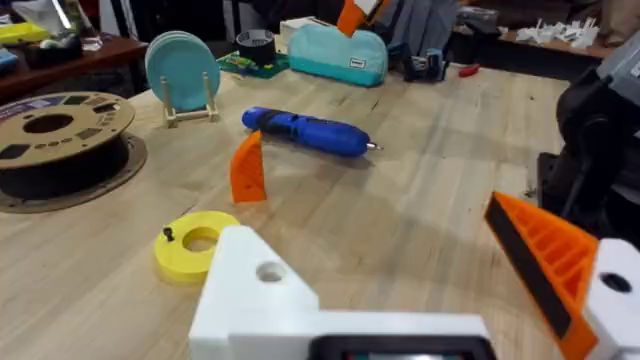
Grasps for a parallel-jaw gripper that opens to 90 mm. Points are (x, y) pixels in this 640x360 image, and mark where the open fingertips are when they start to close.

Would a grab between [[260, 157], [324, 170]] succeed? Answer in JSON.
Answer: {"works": false, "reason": "finger_hits_object"}

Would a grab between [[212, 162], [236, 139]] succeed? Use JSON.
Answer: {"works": false, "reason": "misses"}

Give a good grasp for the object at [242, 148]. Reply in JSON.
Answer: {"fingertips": [[218, 151], [278, 164]]}

